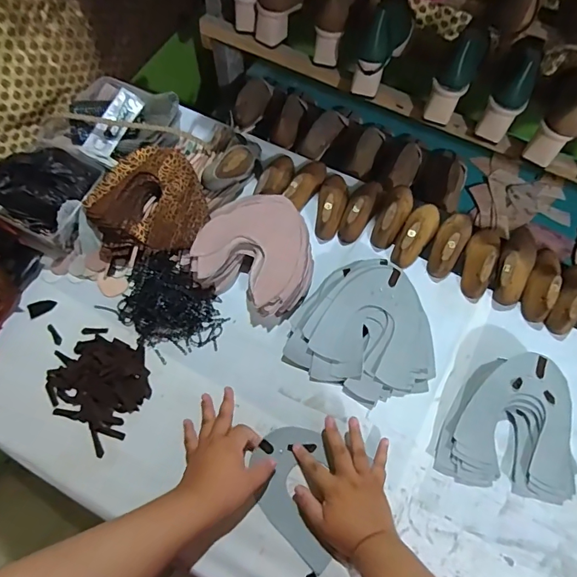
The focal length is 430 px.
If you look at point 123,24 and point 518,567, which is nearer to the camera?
point 518,567

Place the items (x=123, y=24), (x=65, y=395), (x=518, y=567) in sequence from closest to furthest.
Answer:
(x=518, y=567) < (x=65, y=395) < (x=123, y=24)

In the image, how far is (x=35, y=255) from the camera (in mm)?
714

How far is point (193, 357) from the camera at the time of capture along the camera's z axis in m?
0.673

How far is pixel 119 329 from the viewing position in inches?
27.10

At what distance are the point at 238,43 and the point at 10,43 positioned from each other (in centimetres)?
40.0

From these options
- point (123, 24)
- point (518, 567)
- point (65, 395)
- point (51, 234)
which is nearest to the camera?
point (518, 567)

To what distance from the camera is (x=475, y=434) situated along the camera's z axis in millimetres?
610

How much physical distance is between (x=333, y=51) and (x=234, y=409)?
0.642 metres

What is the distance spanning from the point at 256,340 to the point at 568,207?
2.630ft

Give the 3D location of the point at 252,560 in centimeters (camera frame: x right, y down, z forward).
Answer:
(-4.5, 34.5, 53.9)

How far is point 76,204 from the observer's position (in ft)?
2.333

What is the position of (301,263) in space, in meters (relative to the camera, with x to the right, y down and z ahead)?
(0.020, -0.038, 0.692)

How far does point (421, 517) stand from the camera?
0.576 m

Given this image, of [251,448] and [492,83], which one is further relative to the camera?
[492,83]

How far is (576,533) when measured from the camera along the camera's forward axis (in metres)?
0.569

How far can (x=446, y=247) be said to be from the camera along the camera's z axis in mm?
711

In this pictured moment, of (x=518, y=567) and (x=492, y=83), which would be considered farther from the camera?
(x=492, y=83)

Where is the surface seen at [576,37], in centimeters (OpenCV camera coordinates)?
(36.6, -31.8, 56.8)

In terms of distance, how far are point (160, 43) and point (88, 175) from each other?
523 mm

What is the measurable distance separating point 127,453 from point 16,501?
1.067m

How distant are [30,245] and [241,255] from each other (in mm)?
362

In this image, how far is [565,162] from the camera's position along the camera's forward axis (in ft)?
2.411
